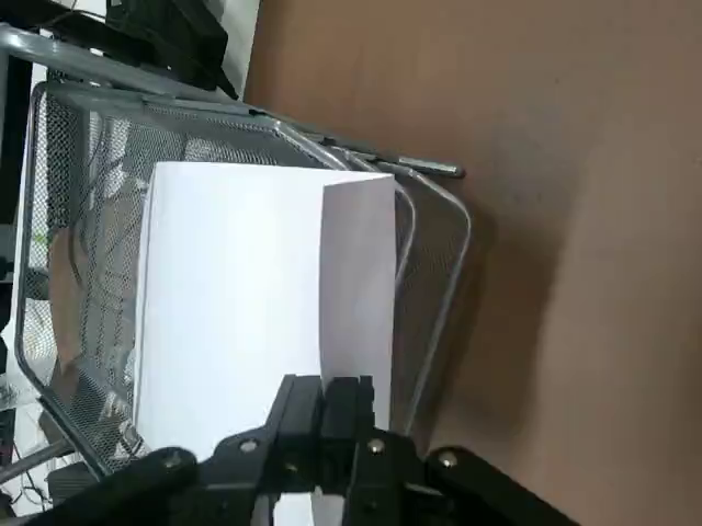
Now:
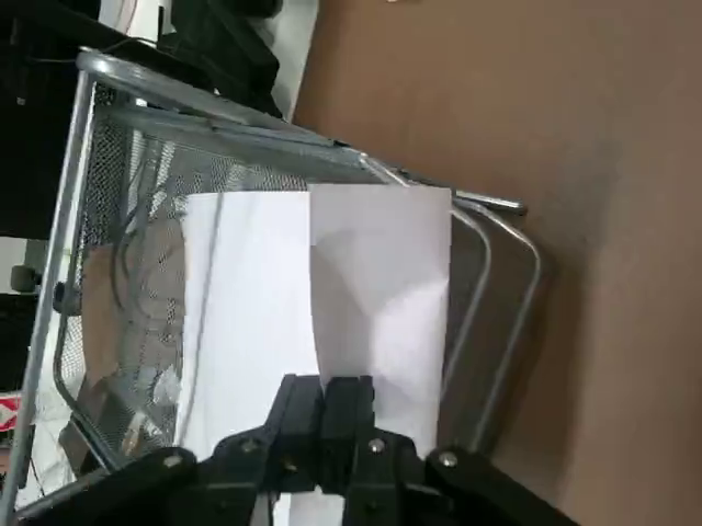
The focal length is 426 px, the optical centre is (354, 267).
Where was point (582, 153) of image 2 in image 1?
[513, 117]
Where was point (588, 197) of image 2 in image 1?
[518, 159]
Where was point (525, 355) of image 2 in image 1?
[465, 312]
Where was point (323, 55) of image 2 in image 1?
[270, 25]
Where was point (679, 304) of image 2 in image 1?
[598, 256]
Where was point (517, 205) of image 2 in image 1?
[455, 169]
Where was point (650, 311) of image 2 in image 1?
[574, 265]
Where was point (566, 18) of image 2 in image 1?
out of view
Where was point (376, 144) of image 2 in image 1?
[323, 113]
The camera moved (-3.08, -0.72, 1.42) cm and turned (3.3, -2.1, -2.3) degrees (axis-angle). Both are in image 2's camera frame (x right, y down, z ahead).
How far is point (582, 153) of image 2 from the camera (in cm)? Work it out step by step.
In image 1: (513, 117)
Lens distortion: small
Corrected for the turn = (513, 117) rotated by (-3.3, 2.1, 2.3) degrees = (533, 149)
Disparity in x = 533 - 582 = -49 px
Pixels from centre = 533 - 354 = 179 px
Depth = (focal length × move right - pixels from centre × move ahead) / disparity = (426 × (-3.08) - 179 × 1.42) / (-49) = (-1312.08 - 254.18) / (-49) = -1566.26 / (-49) = 32.0 cm
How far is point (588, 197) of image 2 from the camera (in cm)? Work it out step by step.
In image 1: (518, 159)
Lens distortion: small
Corrected for the turn = (518, 159) rotated by (-3.3, 2.1, 2.3) degrees = (538, 190)
Disparity in x = 538 - 588 = -50 px
Pixels from centre = 538 - 354 = 184 px
Depth = (focal length × move right - pixels from centre × move ahead) / disparity = (426 × (-3.08) - 184 × 1.42) / (-50) = (-1312.08 - 261.28) / (-50) = -1573.36 / (-50) = 31.5 cm
